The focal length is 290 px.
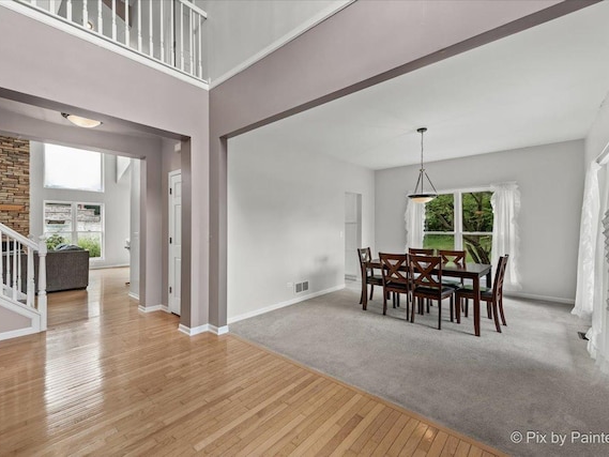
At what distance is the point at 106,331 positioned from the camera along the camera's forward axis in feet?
11.0

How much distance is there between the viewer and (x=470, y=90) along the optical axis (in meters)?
3.01

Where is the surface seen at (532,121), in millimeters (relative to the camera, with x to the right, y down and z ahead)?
(3019, -1423, 3959)

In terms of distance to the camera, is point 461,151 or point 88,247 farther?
point 88,247

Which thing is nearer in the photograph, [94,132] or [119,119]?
[119,119]

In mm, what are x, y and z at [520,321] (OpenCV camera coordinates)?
(2854, 1237, 3939)

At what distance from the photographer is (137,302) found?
4.68m

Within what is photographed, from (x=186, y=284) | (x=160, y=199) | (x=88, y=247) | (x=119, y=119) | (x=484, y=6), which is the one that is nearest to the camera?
(x=484, y=6)

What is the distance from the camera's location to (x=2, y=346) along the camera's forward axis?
2860 mm

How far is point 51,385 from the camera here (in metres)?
2.19

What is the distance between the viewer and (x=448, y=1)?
1.75 m

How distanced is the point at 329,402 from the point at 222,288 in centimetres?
178

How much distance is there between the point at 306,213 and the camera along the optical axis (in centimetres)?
503

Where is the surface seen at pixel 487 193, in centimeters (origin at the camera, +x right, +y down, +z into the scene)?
(359, -69, 582)

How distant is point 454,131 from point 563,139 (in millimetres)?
2064

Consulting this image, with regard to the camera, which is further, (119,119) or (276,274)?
(276,274)

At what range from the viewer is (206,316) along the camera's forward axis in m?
3.44

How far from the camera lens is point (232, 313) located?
12.7 ft

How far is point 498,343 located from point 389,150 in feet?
11.2

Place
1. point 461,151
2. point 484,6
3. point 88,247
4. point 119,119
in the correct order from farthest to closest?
point 88,247 > point 461,151 > point 119,119 > point 484,6

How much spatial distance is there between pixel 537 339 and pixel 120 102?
5.05 metres

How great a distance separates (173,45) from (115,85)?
4.91 feet

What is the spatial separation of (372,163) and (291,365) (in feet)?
15.8
